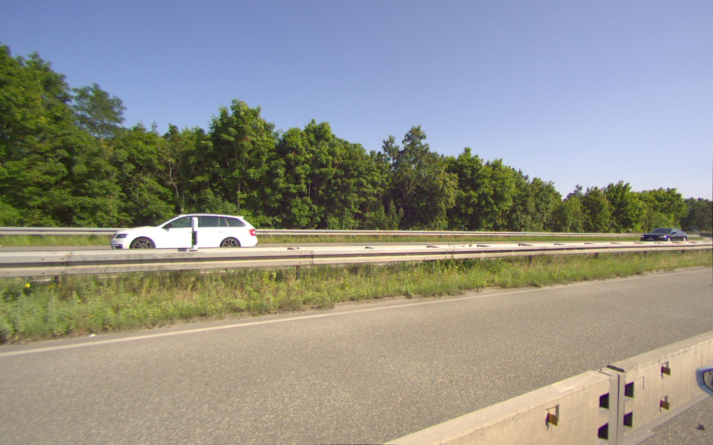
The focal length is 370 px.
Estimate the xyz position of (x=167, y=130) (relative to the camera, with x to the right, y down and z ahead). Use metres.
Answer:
(-13.99, -6.64, 26.65)

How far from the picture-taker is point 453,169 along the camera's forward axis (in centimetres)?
3502

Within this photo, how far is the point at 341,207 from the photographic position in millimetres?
35127

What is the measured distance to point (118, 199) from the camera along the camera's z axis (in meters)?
24.0

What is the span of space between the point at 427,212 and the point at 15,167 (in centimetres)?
2793

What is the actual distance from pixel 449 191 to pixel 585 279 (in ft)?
74.5

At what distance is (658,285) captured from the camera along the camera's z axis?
9.45m

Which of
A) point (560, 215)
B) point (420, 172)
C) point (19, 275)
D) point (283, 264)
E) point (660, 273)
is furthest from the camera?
point (560, 215)

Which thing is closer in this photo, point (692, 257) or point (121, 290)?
point (121, 290)

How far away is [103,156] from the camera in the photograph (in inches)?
832

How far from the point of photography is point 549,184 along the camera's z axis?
41.2 meters

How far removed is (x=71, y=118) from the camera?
22743mm

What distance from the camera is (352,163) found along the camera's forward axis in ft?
90.6

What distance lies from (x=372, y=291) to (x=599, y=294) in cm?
506

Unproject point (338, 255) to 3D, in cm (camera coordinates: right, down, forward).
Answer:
(-44, 63, 788)

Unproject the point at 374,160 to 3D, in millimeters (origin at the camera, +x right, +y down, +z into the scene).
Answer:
(1404, -5592, 32654)

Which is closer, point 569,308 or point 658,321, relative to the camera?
point 658,321

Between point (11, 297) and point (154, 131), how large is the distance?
73.5 ft

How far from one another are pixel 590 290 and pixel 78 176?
28.9 metres

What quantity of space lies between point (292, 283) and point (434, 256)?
3883 mm

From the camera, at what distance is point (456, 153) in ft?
122

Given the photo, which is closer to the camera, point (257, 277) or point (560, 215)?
point (257, 277)

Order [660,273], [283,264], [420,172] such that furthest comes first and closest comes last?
[420,172] → [660,273] → [283,264]
